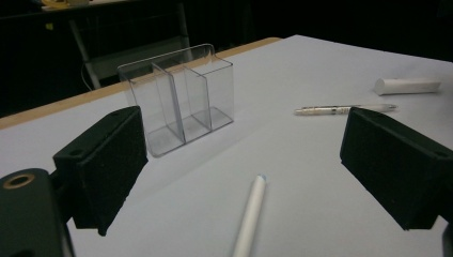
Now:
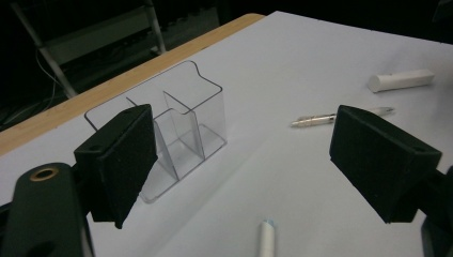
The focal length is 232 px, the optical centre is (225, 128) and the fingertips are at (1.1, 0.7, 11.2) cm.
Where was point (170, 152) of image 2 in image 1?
[182, 121]
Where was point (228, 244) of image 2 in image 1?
[221, 192]
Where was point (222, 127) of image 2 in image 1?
[231, 110]
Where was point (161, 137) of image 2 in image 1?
[176, 99]
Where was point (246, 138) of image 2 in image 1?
[252, 120]
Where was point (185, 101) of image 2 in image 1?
[198, 69]
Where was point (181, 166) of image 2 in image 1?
[189, 133]
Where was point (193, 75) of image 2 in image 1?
[208, 54]
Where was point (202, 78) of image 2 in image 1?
[215, 57]
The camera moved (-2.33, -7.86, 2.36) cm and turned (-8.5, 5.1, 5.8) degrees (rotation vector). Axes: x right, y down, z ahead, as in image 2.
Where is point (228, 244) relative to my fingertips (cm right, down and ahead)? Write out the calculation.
In image 1: (221, 192)
Lens distortion: small
Without the rotation = (221, 192) rotated by (8.5, -5.1, -5.8) degrees = (205, 157)
Shift in y = 157 - 244 = -87 px
Pixels from centre = 157 - 128 = 29 px
Depth = (focal length * move down - pixels from centre * move ahead) / shift = (232 * (-7.86) - 29 * 2.36) / (-87) = (-1823.52 - 68.44) / (-87) = -1891.96 / (-87) = 21.7 cm
Right of the camera: about 0.3 cm
Down from the camera: about 11.0 cm
Offset = (right, down, depth) - fingertips = (0.3, 11.0, 21.7) - (1.1, 0.7, 11.2) = (-0.8, 10.3, 10.5) cm
If I closed now, would that point be between the fingertips? no
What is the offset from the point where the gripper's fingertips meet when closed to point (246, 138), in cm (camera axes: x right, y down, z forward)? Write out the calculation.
In image 1: (252, 120)
Lens distortion: small
Without the rotation = (252, 120) rotated by (8.5, -5.1, -5.8) degrees = (229, 84)
Shift in y = 84 - 138 = -54 px
Pixels from centre = 84 - 128 = -44 px
Depth = (focal length * move down - pixels from centre * move ahead) / shift = (232 * (-7.86) - (-44) * 2.36) / (-54) = (-1823.52 - (-103.84)) / (-54) = -1719.68 / (-54) = 31.8 cm
Right of the camera = (x - centre x) * depth / focal length = (246 - 225) * 31.8 / 232 = 2.9 cm
Down from the camera = (y - centre y) * depth / focal length = (138 - 128) * 31.8 / 232 = 1.4 cm
Offset = (right, down, depth) - fingertips = (2.9, 1.4, 31.8) - (1.1, 0.7, 11.2) = (1.8, 0.7, 20.6) cm
If I closed now, would that point be between the fingertips? no
